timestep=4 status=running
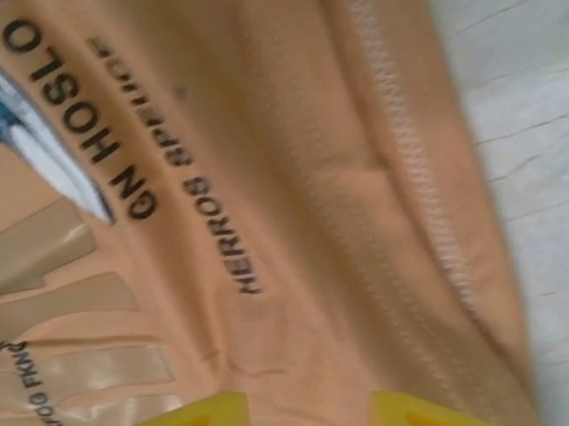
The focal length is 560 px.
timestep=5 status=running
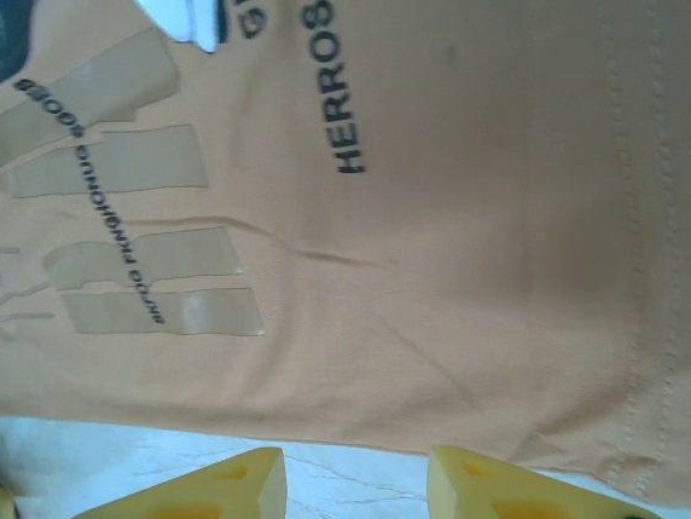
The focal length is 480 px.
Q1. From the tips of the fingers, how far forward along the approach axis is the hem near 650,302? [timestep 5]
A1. 2.1 cm

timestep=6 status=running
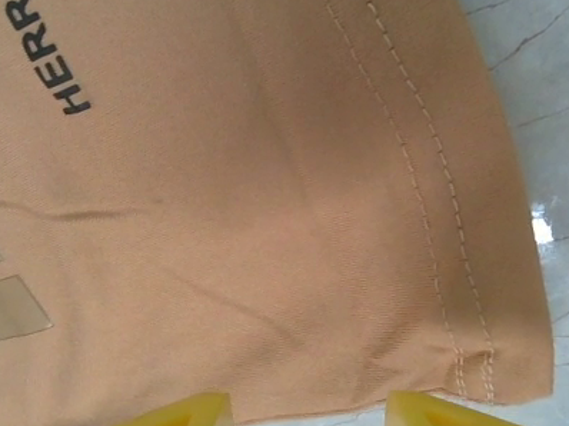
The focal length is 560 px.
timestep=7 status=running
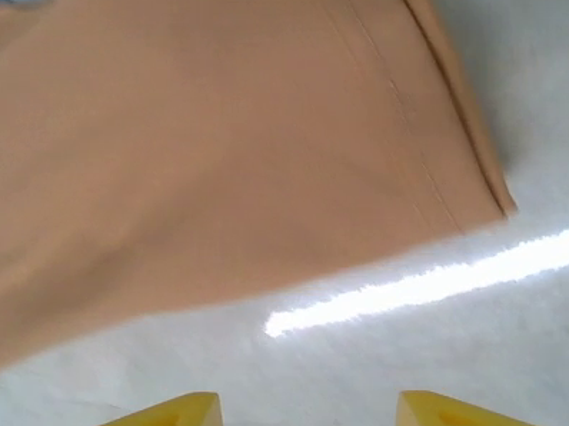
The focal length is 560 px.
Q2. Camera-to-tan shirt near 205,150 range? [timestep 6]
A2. 11.0 cm

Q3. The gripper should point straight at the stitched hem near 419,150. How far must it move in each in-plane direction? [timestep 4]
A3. 2.7 cm right, 2.6 cm up

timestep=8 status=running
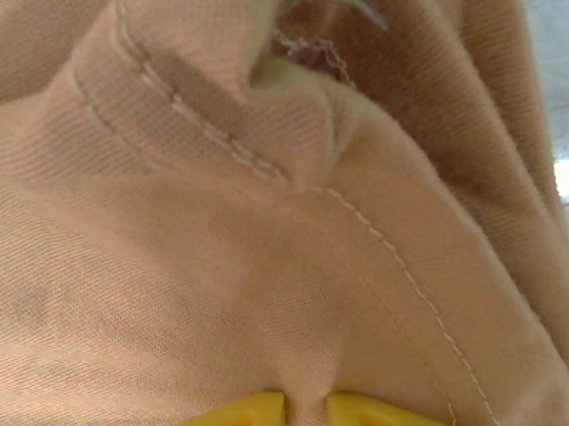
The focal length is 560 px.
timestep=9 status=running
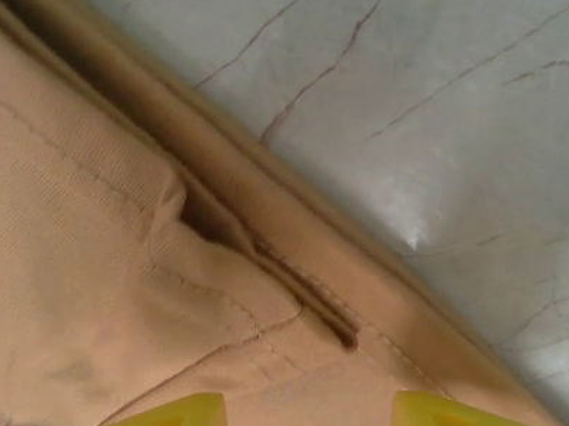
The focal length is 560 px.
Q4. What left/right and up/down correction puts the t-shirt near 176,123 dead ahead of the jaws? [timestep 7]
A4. 3.8 cm left, 2.2 cm up

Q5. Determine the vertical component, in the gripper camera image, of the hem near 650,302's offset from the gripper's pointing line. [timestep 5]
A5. 2.6 cm up

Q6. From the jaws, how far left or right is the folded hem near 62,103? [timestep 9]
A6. 3.5 cm left

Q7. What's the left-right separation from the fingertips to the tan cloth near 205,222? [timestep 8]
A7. 1.3 cm left

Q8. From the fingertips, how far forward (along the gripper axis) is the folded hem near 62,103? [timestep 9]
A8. 0.9 cm

